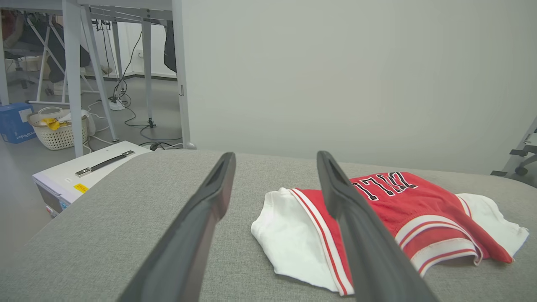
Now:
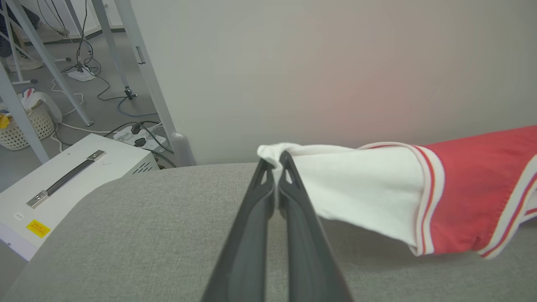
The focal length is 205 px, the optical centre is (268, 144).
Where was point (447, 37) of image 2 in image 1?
[354, 103]
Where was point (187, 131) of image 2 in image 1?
[199, 142]
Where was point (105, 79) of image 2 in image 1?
[132, 111]
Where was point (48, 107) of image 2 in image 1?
[88, 122]
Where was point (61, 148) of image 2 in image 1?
[91, 153]
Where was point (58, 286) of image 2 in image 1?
[132, 174]
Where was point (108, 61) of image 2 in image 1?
[137, 98]
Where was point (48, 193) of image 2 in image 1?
[91, 170]
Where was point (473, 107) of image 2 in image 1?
[383, 148]
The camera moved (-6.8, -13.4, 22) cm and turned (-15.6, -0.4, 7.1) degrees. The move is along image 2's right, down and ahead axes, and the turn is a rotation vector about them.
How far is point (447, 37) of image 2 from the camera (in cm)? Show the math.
In image 1: (354, 103)
Lens distortion: too large to triangulate
Estimated depth ≈ 33.5 cm
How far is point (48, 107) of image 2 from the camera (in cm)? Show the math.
In image 1: (88, 122)
Lens distortion: too large to triangulate
Estimated depth ≈ 81.8 cm
